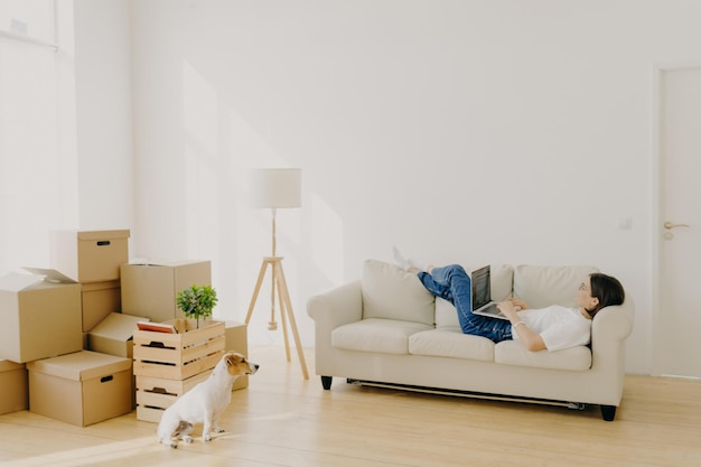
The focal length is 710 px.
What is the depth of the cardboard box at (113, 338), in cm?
428.1
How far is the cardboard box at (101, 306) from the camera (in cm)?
444.1
